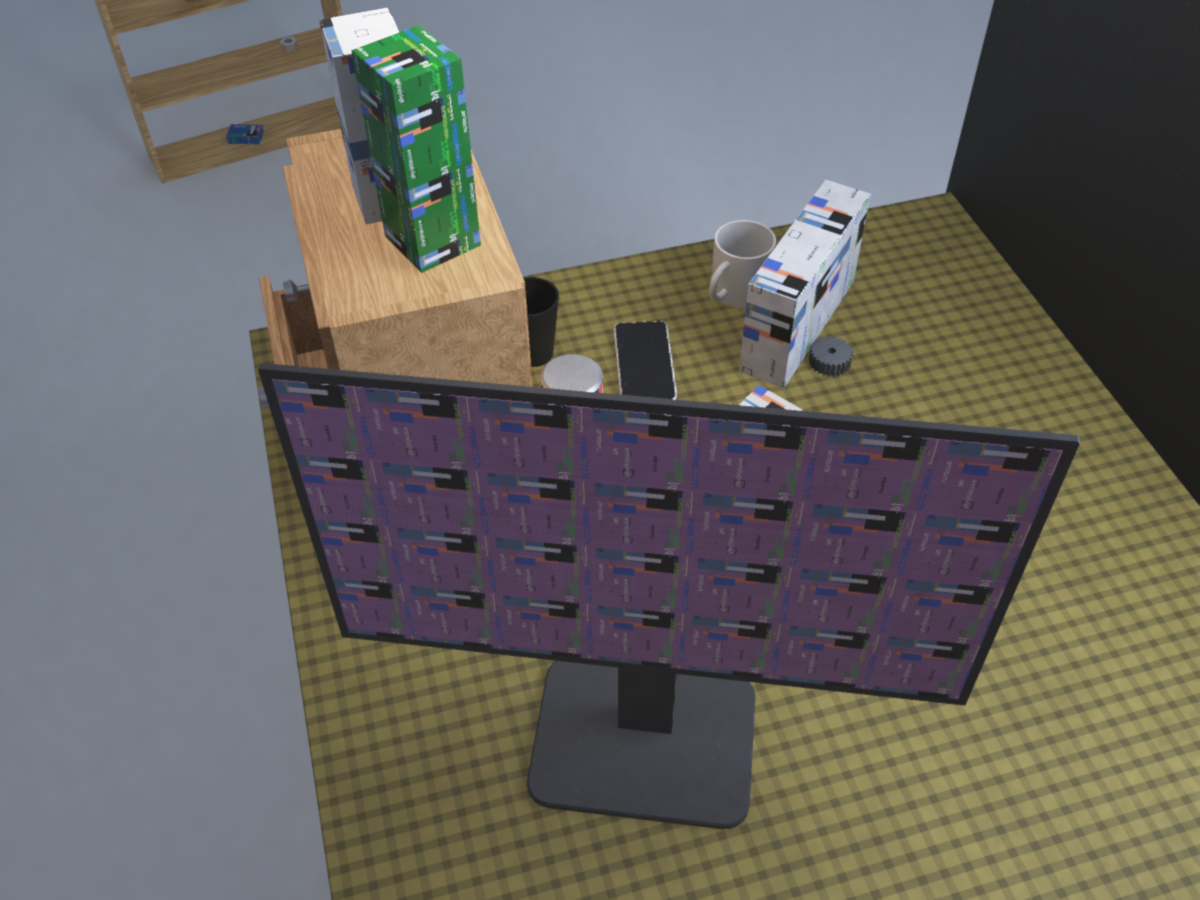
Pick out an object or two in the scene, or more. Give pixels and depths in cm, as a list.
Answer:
- phone (644,360): 158.2 cm
- box (802,283): 146.2 cm

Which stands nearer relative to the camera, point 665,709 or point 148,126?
point 665,709

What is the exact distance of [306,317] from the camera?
154.0cm

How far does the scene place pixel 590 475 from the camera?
3.010 feet

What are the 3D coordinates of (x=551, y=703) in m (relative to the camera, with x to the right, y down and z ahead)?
(-0.050, 0.262, 1.250)

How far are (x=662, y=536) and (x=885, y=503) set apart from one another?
0.583 feet

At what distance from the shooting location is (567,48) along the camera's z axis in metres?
3.68

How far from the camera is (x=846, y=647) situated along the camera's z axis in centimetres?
104.7

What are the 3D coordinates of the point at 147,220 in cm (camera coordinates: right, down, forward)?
(-117.9, -59.8, 314.4)

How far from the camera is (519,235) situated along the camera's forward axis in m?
3.09

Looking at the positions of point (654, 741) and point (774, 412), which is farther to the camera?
point (654, 741)

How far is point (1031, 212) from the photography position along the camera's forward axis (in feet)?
5.34

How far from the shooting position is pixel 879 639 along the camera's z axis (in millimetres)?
1031

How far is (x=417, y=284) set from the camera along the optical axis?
3.997 feet

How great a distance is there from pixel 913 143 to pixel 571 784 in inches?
102.54

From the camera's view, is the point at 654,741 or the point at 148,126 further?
the point at 148,126

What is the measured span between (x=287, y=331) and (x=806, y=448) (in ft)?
2.64

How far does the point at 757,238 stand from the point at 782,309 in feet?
0.76
